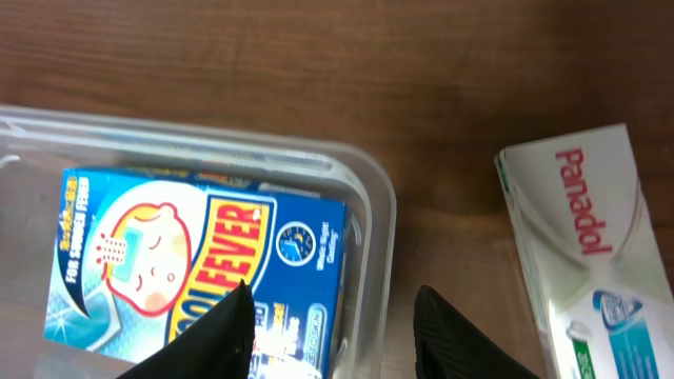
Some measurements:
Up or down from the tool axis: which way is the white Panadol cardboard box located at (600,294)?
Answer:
Down.
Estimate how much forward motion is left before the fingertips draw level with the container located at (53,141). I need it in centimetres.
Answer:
16 cm.
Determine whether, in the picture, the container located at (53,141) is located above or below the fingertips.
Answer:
Above.
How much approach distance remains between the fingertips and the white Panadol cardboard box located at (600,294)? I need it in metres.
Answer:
0.04 m.
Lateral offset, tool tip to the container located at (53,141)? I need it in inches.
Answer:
8 in to the left.
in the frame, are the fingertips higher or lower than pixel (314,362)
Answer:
Higher.
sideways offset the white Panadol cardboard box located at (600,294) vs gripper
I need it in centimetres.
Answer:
12 cm to the right.
